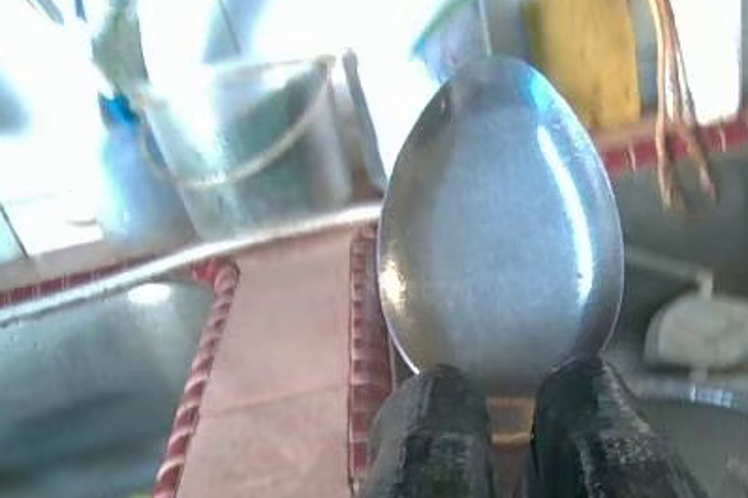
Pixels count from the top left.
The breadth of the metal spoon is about 4 centimeters.
